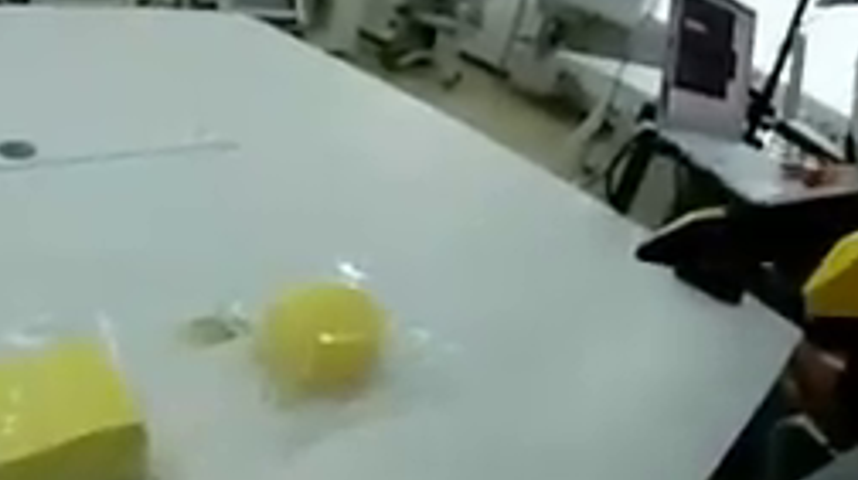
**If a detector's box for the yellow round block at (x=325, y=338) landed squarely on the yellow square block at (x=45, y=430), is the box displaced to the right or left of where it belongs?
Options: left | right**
left

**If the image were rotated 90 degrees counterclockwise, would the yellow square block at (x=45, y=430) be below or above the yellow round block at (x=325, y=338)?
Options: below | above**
below

